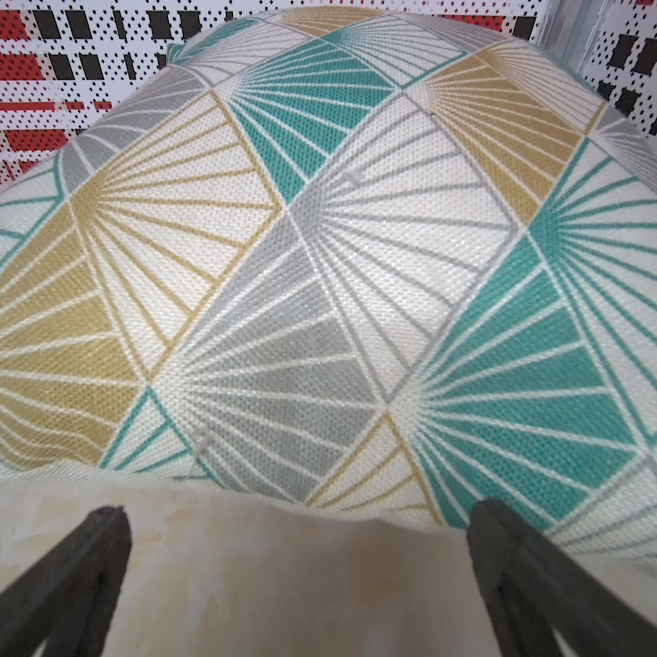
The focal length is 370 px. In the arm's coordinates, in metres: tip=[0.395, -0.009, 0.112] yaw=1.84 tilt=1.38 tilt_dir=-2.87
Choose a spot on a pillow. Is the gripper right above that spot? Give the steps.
Pillow: pixel (363, 283)
Going straight down, the gripper lands at: (294, 649)
Error right in the image ≈ 0.022 m
Error up in the image ≈ 0.064 m
Image right, in the arm's axes = (cos(yaw), sin(yaw)) = (cos(1.84), sin(1.84)) = (-0.266, 0.964)
Image up, in the arm's axes = (-sin(yaw), cos(yaw)) = (-0.964, -0.266)
Move = error right * image right + error up * image up = 0.022 * (-0.266, 0.964) + 0.064 * (-0.964, -0.266) = (-0.068, 0.004) m
Goal = tip + move = (0.395, -0.009) + (-0.068, 0.004) = (0.327, -0.005) m
Length of the move = sqrt((-0.068)^2 + 0.004^2) = 0.068 m
Lined up (within 0.02 m)? 0.068 >= 0.02, so no
